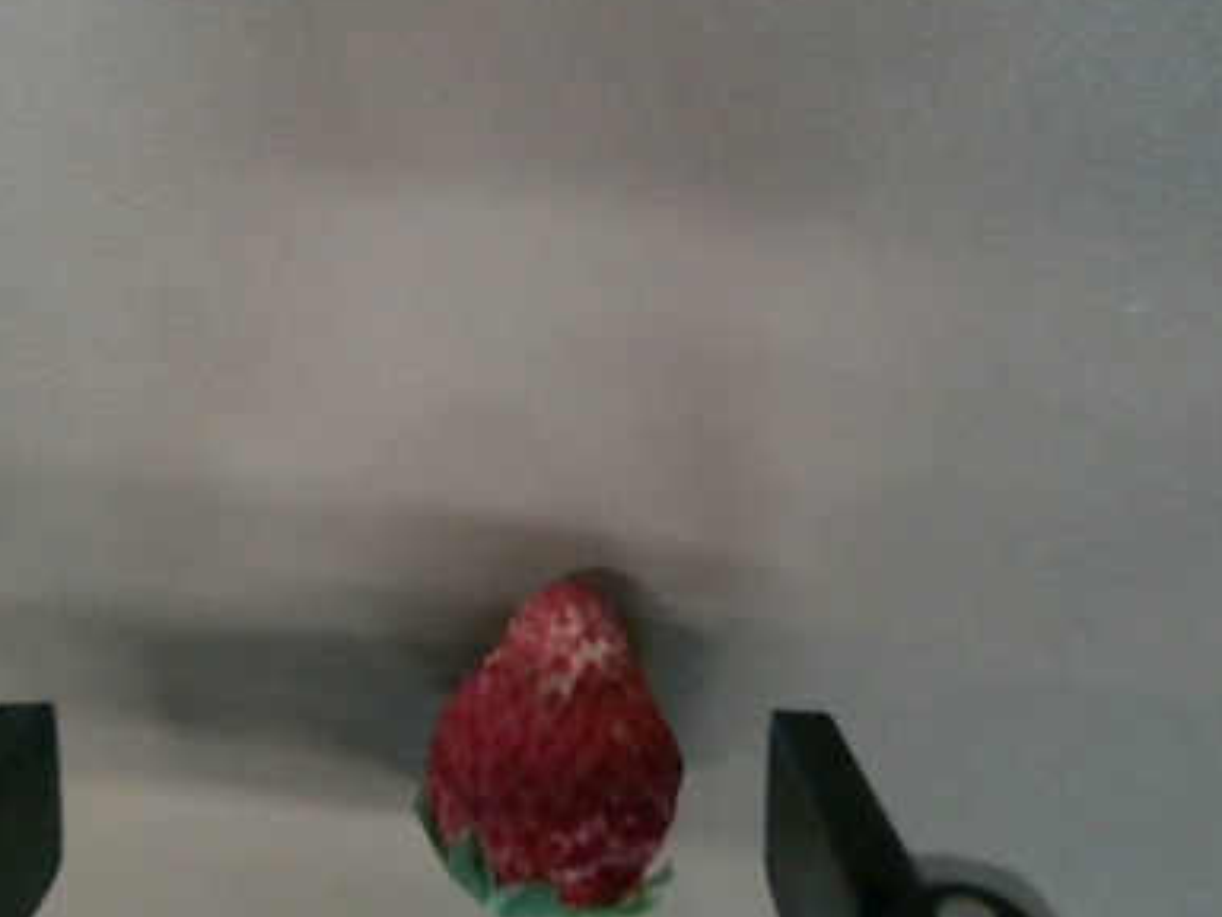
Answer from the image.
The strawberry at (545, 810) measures 3.0cm across.
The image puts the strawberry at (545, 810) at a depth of 13.4cm.
